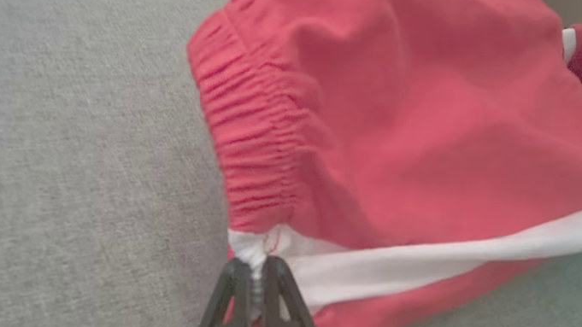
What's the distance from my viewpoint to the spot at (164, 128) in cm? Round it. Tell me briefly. 17 cm, roughly.
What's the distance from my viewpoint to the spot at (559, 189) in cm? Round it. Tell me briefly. 17 cm, roughly.
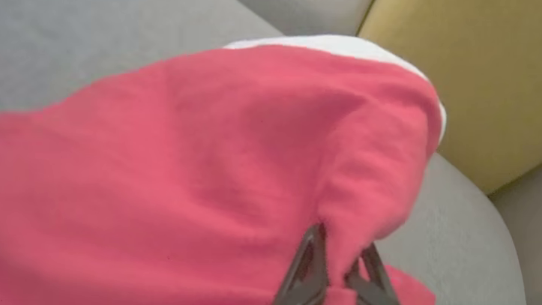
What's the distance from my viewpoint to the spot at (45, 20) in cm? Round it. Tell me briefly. 27 cm, roughly.
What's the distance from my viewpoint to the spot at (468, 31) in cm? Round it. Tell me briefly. 41 cm, roughly.
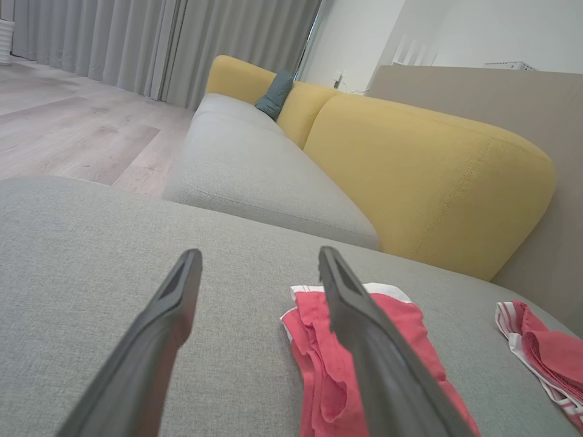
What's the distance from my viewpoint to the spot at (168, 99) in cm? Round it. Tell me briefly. 345 cm, roughly.
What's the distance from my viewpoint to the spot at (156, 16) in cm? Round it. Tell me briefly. 307 cm, roughly.
